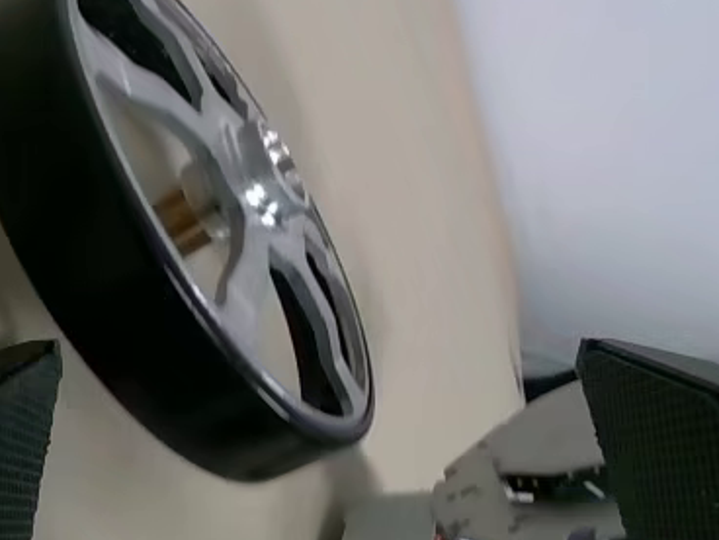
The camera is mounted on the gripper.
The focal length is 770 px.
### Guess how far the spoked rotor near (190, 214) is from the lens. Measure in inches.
Somewhere near 4.8 inches.

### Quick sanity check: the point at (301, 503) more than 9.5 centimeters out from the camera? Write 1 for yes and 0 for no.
1

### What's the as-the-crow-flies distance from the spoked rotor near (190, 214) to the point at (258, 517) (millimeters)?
Estimated: 73 millimeters.

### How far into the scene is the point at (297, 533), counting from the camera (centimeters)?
About 18.0 centimeters from the camera.

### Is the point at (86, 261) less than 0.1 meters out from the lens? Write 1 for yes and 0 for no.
1

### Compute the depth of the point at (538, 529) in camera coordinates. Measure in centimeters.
About 17.6 centimeters from the camera.

